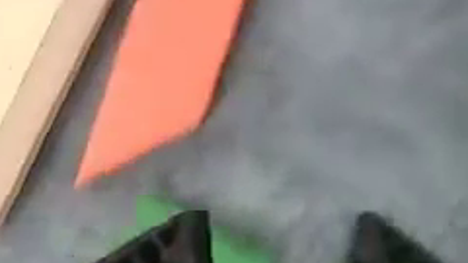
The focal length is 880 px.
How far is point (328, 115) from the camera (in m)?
0.228
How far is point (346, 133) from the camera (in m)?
0.229
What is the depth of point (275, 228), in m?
0.227
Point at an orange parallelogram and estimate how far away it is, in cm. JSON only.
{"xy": [174, 55], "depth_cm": 21.8}
